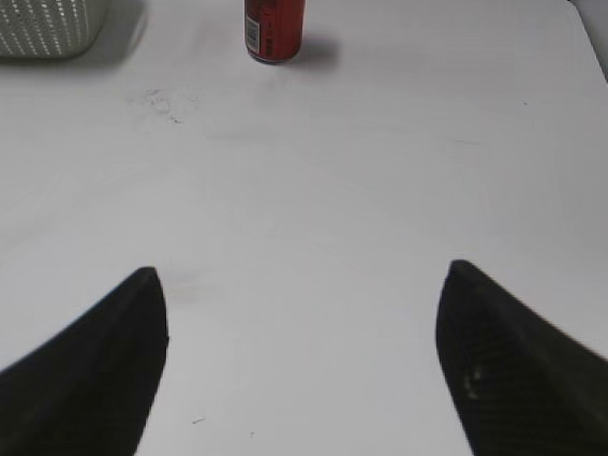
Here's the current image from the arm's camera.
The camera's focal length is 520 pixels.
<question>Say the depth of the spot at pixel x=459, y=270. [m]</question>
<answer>0.114</answer>
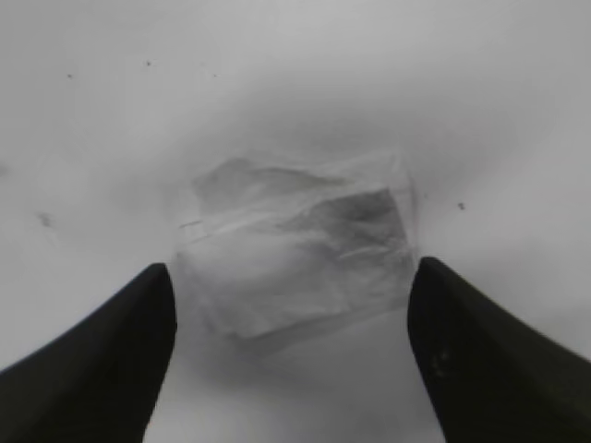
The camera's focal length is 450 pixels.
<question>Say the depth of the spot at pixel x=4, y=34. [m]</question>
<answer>0.143</answer>
